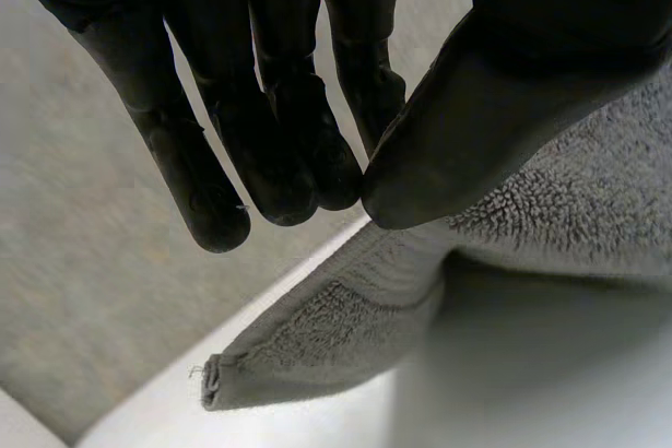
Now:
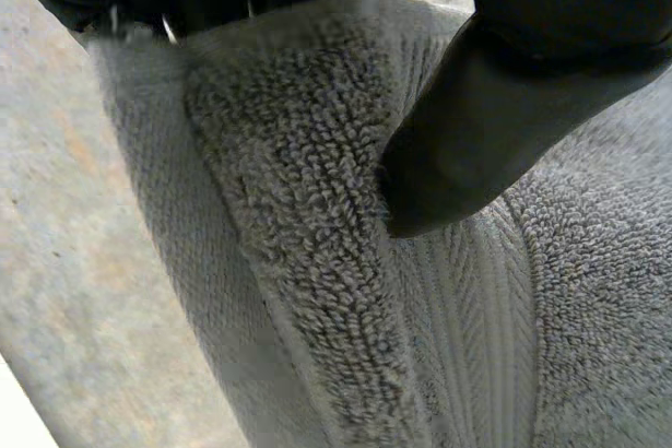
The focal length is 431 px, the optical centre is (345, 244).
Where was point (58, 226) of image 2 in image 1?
out of view
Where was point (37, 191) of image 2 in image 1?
out of view
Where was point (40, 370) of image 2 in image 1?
out of view
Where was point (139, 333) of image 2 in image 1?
[11, 199]
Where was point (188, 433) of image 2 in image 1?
[93, 303]
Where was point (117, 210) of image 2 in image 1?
out of view
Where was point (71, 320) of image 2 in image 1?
out of view
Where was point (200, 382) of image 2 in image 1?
[98, 249]
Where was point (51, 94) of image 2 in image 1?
out of view
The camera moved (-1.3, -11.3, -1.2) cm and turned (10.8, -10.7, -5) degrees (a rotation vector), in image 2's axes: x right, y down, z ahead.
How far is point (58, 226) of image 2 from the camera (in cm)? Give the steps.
In image 1: out of view, so can't triangulate
Depth ~ 61.2 cm
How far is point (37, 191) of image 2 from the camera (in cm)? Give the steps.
In image 1: out of view, so can't triangulate
Depth ~ 60.7 cm
